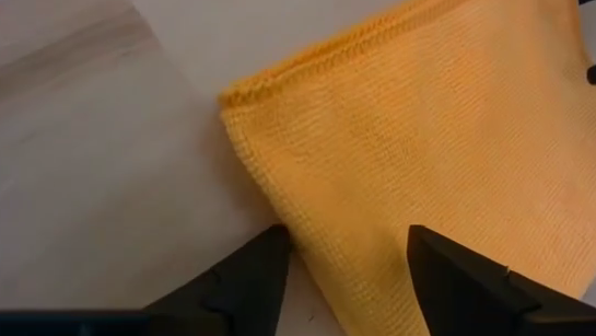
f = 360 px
### What's the camera-distance offset of the spot at pixel (300,291) beyond the spot at pixel (23,38)? Use millimetres. Leave out the unit.
21

### camera distance: the spot at pixel (427,316) less than the spot at pixel (524,112)? (Y/N)
Y

### I want to know how far the spot at pixel (329,26) is from the camera. Use millimetres. Leave out the unit.
107

